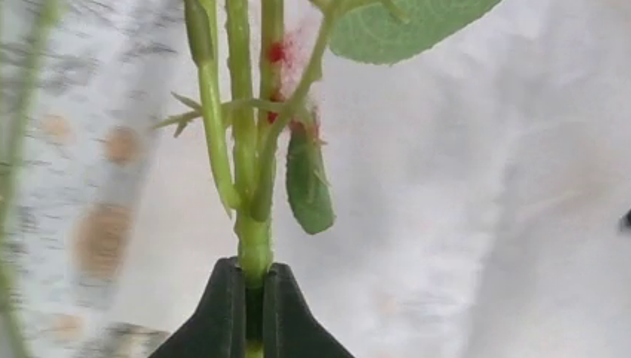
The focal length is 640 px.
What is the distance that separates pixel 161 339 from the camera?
359 mm

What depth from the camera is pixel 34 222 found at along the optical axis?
332 mm

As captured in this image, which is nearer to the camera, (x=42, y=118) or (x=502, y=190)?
(x=42, y=118)

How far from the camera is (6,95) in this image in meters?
0.33

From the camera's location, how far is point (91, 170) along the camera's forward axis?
1.146 ft

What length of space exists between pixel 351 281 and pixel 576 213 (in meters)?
0.22

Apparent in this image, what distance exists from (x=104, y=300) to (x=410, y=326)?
0.693 ft

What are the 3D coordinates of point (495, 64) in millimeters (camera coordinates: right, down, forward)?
(137, -88, 505)

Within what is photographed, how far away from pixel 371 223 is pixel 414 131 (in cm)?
7.5

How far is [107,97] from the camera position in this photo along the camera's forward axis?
14.06 inches

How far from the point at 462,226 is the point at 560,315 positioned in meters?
0.12

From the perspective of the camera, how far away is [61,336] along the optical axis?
33.3 cm

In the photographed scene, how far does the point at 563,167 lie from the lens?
534mm

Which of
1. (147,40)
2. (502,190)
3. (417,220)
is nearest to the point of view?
(147,40)

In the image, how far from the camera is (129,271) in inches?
13.93

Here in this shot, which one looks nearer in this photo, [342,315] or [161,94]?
[161,94]

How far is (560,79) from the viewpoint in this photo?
542mm

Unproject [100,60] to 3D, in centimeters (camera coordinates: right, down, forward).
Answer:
(-12.3, -6.8, 35.7)

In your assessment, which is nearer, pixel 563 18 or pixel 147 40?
pixel 147 40

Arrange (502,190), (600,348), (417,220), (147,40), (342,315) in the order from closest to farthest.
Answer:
(147,40) < (342,315) < (417,220) < (502,190) < (600,348)

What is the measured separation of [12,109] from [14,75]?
0.061 feet

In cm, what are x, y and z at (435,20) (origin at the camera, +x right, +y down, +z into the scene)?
(2.3, -3.1, 12.6)

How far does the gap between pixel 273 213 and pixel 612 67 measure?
35.3 cm
